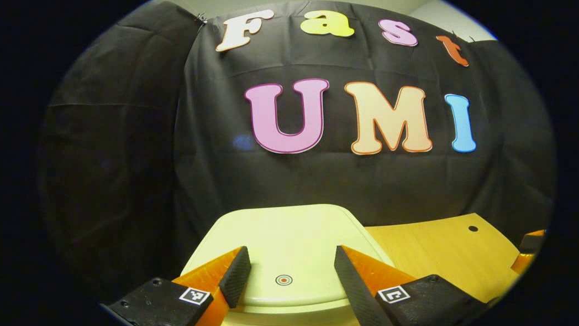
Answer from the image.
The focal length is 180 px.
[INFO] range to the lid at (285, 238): 19.2 cm
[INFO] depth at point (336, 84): 57.6 cm
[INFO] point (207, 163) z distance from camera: 74.6 cm
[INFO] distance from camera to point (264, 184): 72.4 cm
